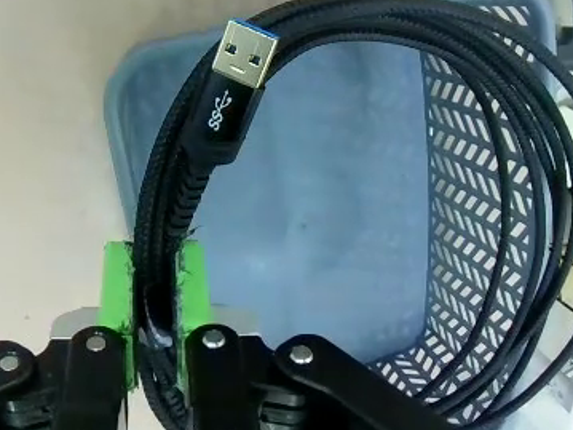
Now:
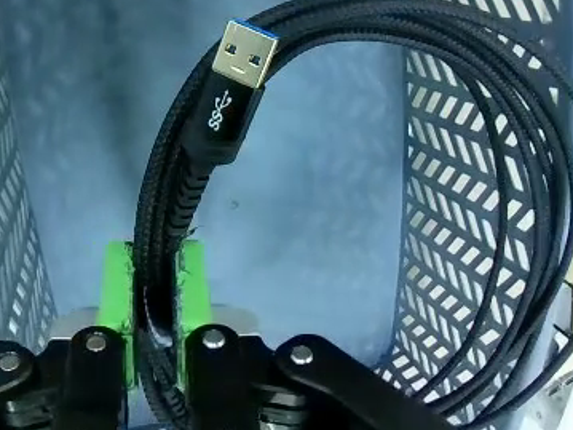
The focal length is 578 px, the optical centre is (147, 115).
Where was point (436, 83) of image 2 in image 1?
[451, 128]
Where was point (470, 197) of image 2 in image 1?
[477, 212]
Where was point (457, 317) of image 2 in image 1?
[472, 302]
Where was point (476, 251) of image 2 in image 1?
[483, 252]
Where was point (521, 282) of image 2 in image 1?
[515, 274]
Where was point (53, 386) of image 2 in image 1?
on the gripper
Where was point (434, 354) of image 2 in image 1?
[457, 332]
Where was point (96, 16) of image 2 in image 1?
hidden
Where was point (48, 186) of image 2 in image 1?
hidden
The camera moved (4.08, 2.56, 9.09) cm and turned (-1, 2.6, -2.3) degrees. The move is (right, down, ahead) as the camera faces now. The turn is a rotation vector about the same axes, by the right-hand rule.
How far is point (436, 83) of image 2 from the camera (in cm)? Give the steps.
In image 1: (451, 128)
Lens distortion: too large to triangulate
Depth: about 25.7 cm
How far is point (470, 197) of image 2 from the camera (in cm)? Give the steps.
In image 1: (477, 212)
Lens distortion: too large to triangulate
Depth: about 24.0 cm
